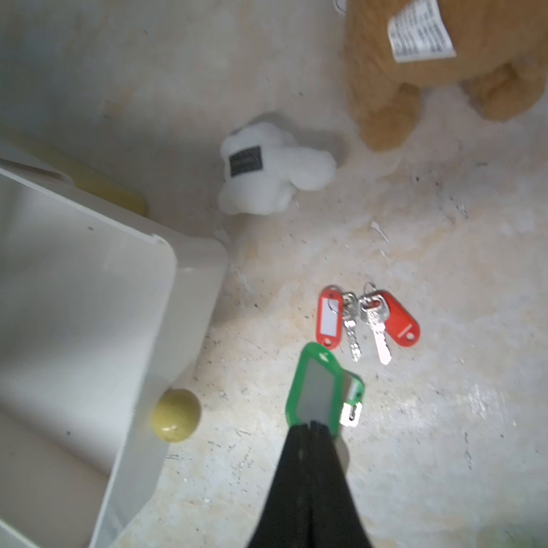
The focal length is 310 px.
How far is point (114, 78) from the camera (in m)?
0.324
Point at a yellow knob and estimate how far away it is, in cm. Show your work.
Position in the image: (178, 408)
Endpoints: (156, 406), (197, 425)
Apparent size = sqrt((197 - 156)^2 + (425 - 406)^2) = 45 px
Actual size ≈ 2.7 cm
Depth = focal length * actual size / apparent size = 310 * 2.7 / 45 = 18.6 cm
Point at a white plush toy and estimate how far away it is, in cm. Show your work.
Position in the image: (272, 168)
Endpoints: (224, 167), (335, 169)
Apparent size = sqrt((335 - 224)^2 + (169 - 167)^2) = 111 px
Actual size ≈ 8.9 cm
Depth = focal length * actual size / apparent size = 310 * 8.9 / 111 = 24.9 cm
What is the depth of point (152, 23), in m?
0.310
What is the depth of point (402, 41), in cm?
14.4
